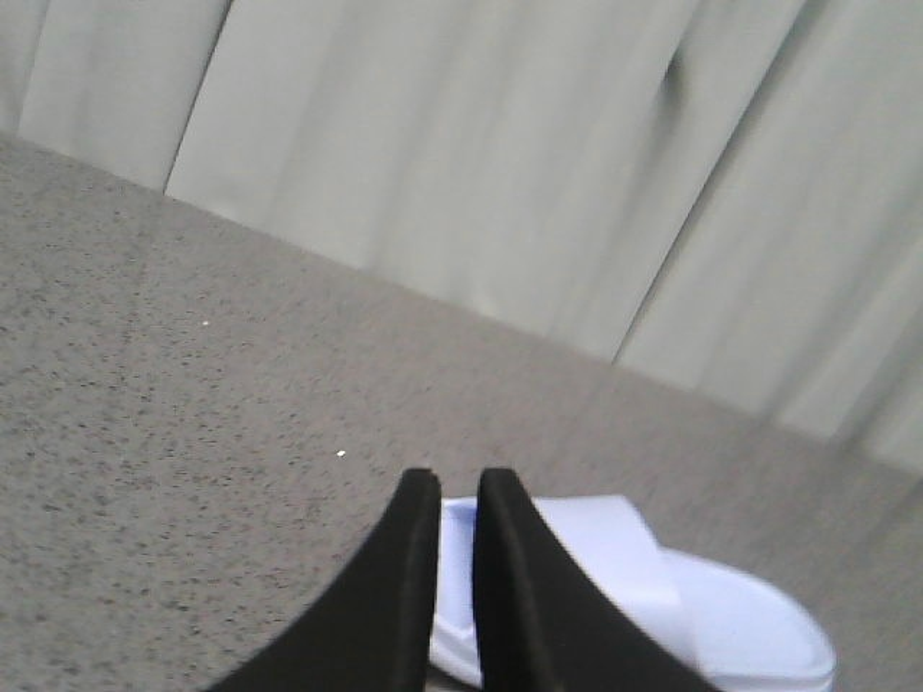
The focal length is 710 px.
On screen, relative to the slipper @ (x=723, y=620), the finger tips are higher.
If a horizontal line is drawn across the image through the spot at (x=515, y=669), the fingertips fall above it.
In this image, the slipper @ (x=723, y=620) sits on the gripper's right.
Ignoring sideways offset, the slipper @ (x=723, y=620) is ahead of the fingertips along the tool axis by 177 millimeters.
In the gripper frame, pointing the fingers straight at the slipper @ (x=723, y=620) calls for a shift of 130 millimeters right and 189 millimeters down.
